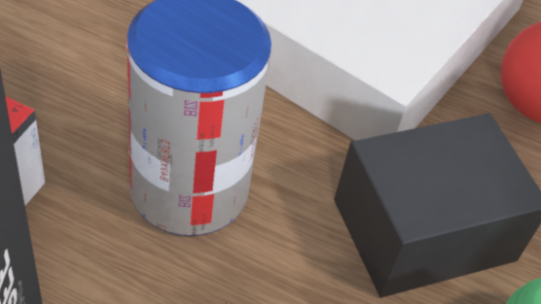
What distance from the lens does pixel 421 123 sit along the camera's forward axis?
541 mm

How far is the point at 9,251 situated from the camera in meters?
0.29

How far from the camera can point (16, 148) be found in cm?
43.2

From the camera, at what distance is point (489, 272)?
47.7 cm

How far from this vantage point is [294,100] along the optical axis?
1.765 ft

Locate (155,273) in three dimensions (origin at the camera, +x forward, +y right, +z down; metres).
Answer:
(0.453, -0.060, 0.063)

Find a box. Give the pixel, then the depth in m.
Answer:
(437, 203), 0.434 m

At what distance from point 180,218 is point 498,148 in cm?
17.3

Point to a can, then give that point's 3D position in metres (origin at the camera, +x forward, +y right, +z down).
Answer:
(195, 109), at (0.386, -0.034, -0.019)

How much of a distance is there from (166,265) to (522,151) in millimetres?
234

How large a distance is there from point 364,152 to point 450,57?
10.0 centimetres

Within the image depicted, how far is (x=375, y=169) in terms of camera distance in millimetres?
444

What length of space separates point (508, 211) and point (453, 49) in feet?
0.40

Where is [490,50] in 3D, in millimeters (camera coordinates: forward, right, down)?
(591, 151, -69)

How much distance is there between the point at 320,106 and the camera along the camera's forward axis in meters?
0.53

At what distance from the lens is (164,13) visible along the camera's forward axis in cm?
40.0
